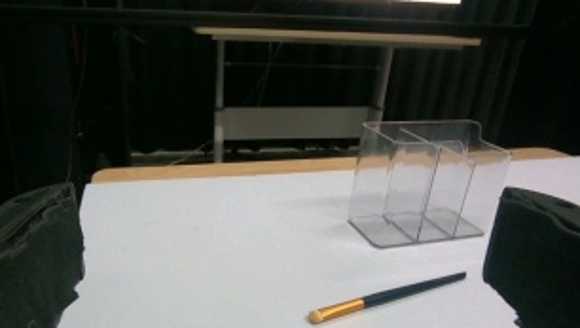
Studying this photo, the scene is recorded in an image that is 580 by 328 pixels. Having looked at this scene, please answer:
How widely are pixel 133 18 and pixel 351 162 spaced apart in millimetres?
727

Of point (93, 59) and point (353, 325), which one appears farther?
point (93, 59)

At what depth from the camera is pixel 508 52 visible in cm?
262.7

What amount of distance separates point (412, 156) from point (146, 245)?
0.782 ft

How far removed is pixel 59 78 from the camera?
1.184m

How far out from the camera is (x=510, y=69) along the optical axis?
104.85 inches

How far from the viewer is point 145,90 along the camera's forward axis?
6.541 ft

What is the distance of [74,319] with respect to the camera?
253mm

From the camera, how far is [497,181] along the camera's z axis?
0.402 m

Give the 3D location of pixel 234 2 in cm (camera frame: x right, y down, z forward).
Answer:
(-23.7, -66.9, 173.3)

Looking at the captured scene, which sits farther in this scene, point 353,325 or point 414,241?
point 414,241

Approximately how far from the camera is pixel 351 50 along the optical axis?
7.362ft

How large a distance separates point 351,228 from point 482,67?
2548mm

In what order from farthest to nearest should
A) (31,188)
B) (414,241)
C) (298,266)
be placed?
1. (31,188)
2. (414,241)
3. (298,266)

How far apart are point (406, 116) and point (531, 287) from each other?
2.630 meters

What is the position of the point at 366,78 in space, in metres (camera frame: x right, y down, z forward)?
(0.416, -0.470, 2.372)

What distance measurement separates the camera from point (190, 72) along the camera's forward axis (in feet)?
6.884

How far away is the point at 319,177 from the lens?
1.737 ft

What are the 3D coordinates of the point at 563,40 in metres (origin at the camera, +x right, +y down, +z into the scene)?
(0.890, -0.401, 1.473)

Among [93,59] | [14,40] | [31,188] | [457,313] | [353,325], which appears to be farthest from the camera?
[93,59]

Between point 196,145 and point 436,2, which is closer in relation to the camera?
point 436,2

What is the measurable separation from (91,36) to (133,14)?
0.596 meters

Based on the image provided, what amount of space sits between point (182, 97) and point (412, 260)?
75.42 inches
